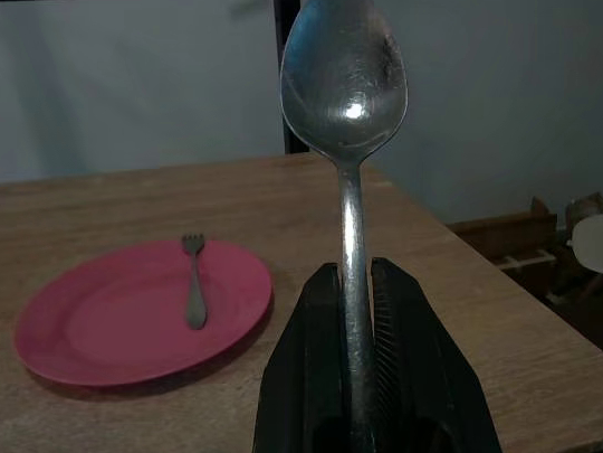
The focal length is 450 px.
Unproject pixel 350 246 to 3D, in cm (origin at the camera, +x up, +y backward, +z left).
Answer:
(-0.4, -10.1, -1.1)

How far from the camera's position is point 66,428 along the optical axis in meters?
0.263

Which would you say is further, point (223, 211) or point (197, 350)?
point (223, 211)

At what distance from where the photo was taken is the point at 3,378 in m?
0.306

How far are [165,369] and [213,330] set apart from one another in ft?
0.170

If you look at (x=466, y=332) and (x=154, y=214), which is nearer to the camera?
(x=466, y=332)

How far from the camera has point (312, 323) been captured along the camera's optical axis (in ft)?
0.261

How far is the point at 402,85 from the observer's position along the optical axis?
0.413 feet

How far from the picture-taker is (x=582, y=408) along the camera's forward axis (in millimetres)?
254

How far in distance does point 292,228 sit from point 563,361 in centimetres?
29.3

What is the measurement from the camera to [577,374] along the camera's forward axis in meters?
0.278

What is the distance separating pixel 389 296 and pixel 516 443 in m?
0.207

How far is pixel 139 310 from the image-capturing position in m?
0.370

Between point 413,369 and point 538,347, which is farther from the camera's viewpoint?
point 538,347

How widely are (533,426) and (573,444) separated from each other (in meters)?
0.019

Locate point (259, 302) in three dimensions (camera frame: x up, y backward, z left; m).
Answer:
(-0.058, -0.350, 0.032)

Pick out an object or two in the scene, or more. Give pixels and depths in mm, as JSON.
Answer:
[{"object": "spoon", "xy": [345, 78], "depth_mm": 122}]

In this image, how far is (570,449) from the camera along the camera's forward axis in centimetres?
23.4
